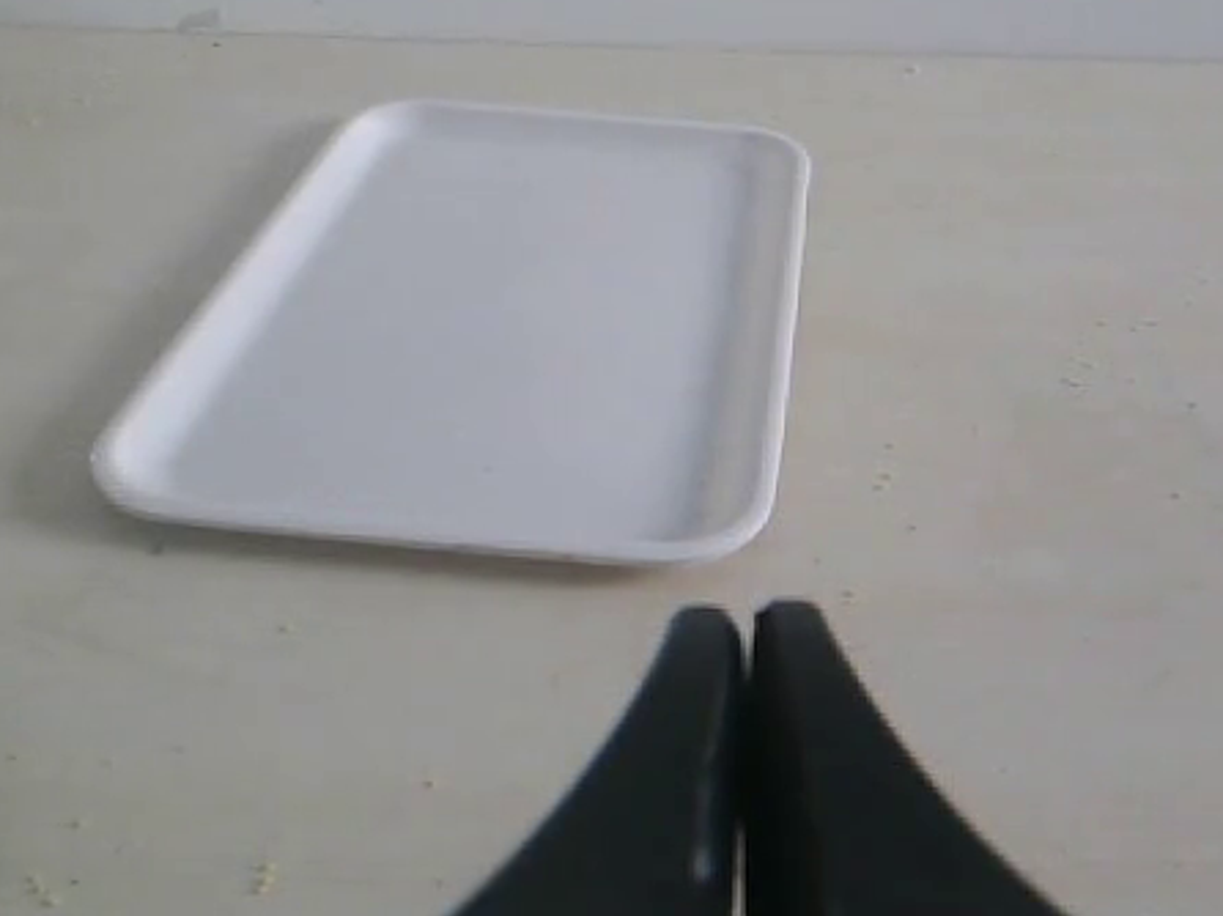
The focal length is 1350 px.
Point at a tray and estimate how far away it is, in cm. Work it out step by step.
Pixel: (503, 330)
Opposite edges: (206, 304), (788, 354)
Span in pixels = sqrt((788 - 206)**2 + (354 - 304)**2) = 584 px
Physical span ~ 19.7 cm
Distance from the camera = focal length * physical span / span in pixels = 1350 * 19.7 / 584 = 45.5 cm
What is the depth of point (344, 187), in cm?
53.7
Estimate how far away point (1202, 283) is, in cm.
51.8
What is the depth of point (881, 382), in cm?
45.6
